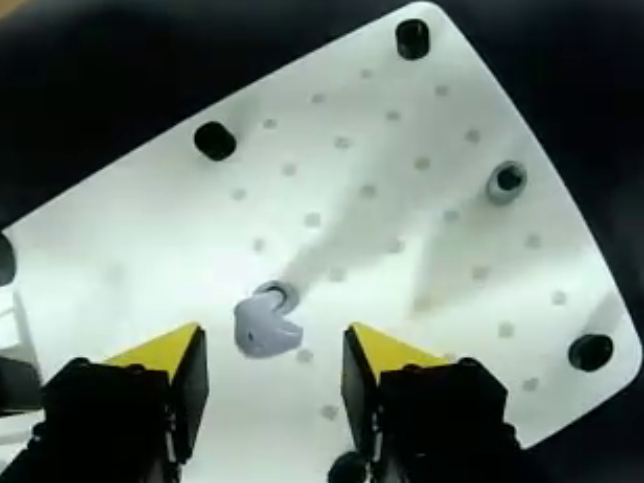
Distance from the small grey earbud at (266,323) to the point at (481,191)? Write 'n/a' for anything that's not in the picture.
Approximately 79 mm.
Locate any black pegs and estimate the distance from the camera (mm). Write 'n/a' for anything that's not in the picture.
(590,354), 113 mm
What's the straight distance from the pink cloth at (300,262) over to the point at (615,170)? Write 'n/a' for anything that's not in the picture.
n/a
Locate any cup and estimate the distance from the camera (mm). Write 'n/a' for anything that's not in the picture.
n/a
